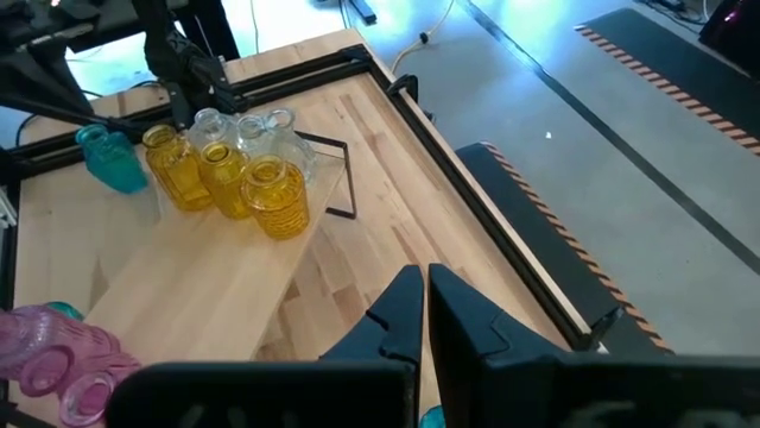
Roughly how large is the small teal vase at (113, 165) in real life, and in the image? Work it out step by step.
True span ≈ 12.5 cm
Edges: (95, 124), (125, 193)
Span in the image = √((125 - 95)² + (193 - 124)²) = 75 px
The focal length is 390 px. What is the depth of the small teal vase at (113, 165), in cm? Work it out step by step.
Depth = focal length · true span / span in the image = 390 · 12.5 / 75 = 65.0 cm
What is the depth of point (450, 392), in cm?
7.7
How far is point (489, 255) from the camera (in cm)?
62.6
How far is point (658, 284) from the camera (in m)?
1.491
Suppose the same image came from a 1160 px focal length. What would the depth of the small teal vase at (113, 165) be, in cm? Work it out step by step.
Depth = focal length · true span / span in the image = 1160 · 12.5 / 75 = 193.3 cm
